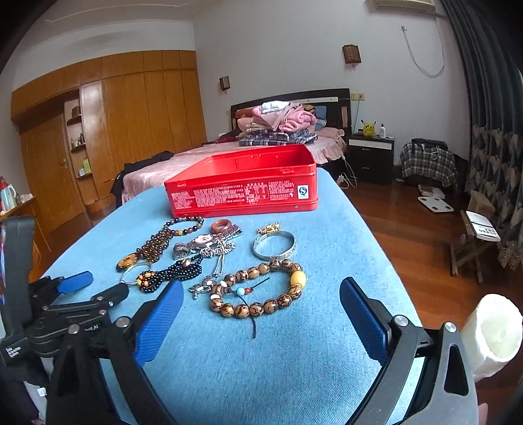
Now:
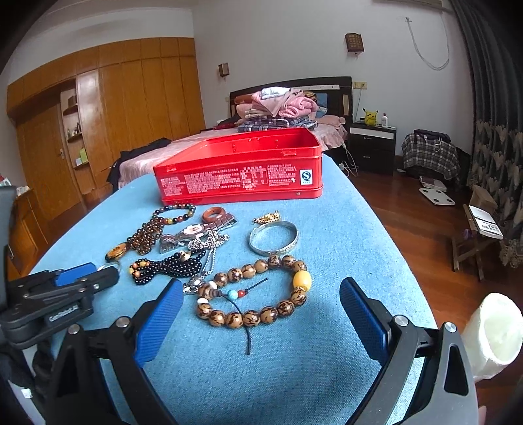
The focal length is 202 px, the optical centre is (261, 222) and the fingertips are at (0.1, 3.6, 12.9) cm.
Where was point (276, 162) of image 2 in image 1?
[276, 179]
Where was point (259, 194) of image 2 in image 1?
[261, 208]
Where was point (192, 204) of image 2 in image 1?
[201, 216]
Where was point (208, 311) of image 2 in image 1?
[220, 304]
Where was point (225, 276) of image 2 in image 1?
[233, 276]
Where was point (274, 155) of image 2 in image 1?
[274, 173]
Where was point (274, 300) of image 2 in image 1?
[275, 295]
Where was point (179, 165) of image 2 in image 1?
[188, 181]
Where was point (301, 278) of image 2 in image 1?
[297, 277]
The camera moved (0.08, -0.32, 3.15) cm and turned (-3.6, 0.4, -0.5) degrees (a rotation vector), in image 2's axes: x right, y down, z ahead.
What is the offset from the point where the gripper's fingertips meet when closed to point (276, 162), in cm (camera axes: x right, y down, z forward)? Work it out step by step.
Same point in image 1: (276, 179)
Lens distortion: small
Without the rotation = (276, 179) rotated by (3.6, -0.4, 0.5) degrees = (275, 166)
Parallax in y = 166 - 162 = 4 px, too small to triangulate
Depth by eye ≈ 23.6 cm
Right of the camera ≈ 1.8 cm
Down from the camera ≈ -7.3 cm
Offset = (right, down, depth) - fingertips = (1.8, -7.3, 23.6) - (0.1, 3.6, 12.9) = (1.7, -10.9, 10.7) cm
Between the fingers? no
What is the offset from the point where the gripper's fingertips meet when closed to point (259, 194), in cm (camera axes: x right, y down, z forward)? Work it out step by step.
Same point in image 1: (261, 208)
Lens distortion: small
Without the rotation = (261, 208) rotated by (3.6, -0.4, 0.5) degrees = (260, 195)
Parallax in x = 260 - 259 = 1 px, too small to triangulate
Depth by eye ≈ 26.1 cm
Right of the camera = (x - centre x) × depth / focal length = (259 - 261) × 26.1 / 202 = -0.3 cm
Down from the camera = (y - centre y) × depth / focal length = (194 - 222) × 26.1 / 202 = -3.6 cm
Offset = (right, down, depth) - fingertips = (-0.3, -3.6, 26.1) - (0.1, 3.6, 12.9) = (-0.4, -7.2, 13.2) cm
Between the fingers? no
